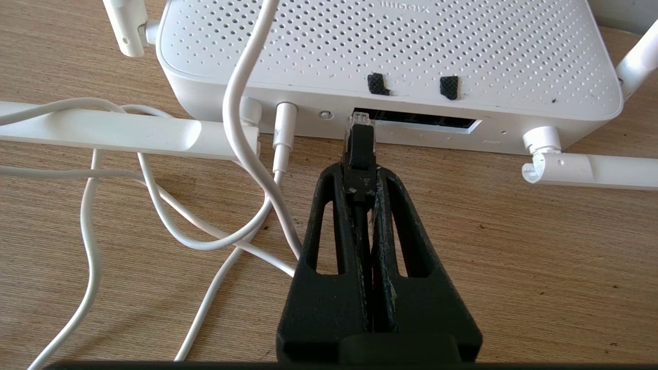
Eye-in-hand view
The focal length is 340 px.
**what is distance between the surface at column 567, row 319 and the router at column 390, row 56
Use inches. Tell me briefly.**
Around 5.2 in.

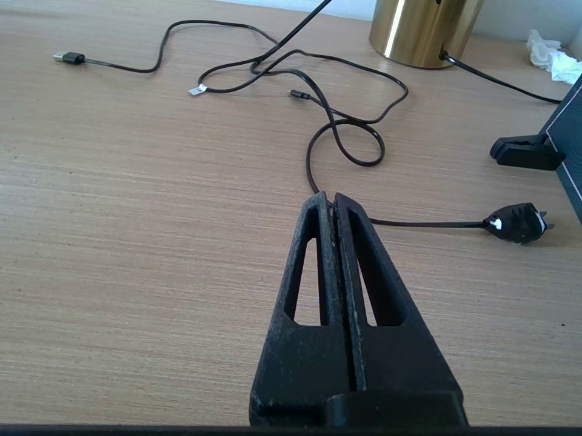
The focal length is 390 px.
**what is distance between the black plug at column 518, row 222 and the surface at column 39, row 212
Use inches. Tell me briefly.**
Around 14.2 in.

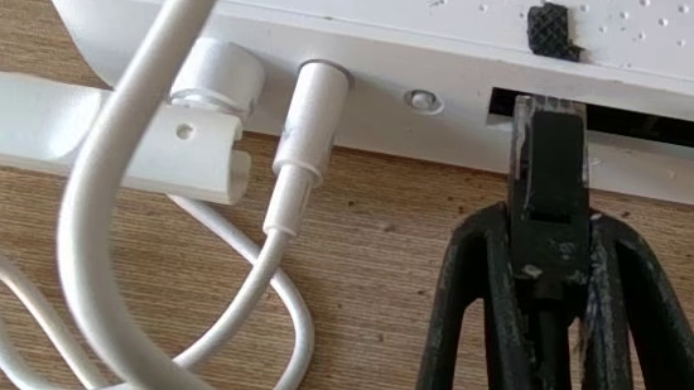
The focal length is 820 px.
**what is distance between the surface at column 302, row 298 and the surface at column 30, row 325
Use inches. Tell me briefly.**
Around 1.8 in.

